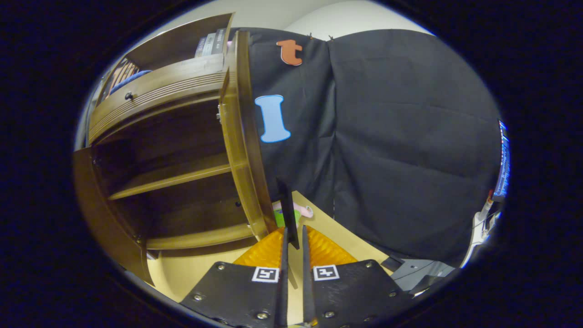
Query: Need the farther of the surface at (238,227) and the surface at (368,196) from the camera. Answer in a sentence.
Result: The surface at (368,196) is the more distant one.
Query: Need the farther of the surface at (193,238) and the surface at (252,253) from the camera. Answer in a sentence.
Result: The surface at (193,238) is the more distant one.
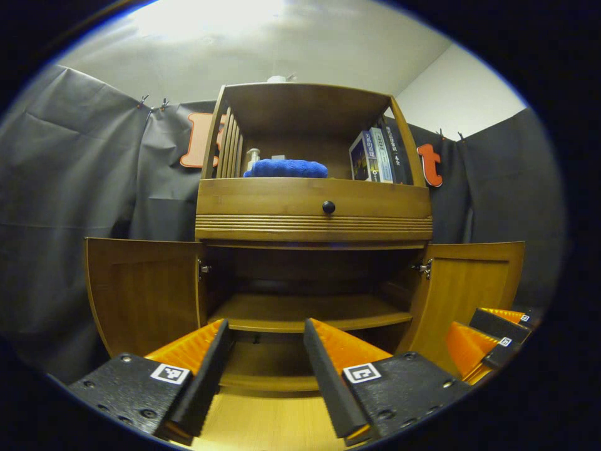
Query: Need the farther of the surface at (287,370) and the surface at (433,207) from the camera. Answer in a sentence.
Result: The surface at (433,207) is the more distant one.
Query: Need the farther of the surface at (322,120) and the surface at (401,287) from the camera. Answer in a sentence.
Result: The surface at (322,120) is the more distant one.
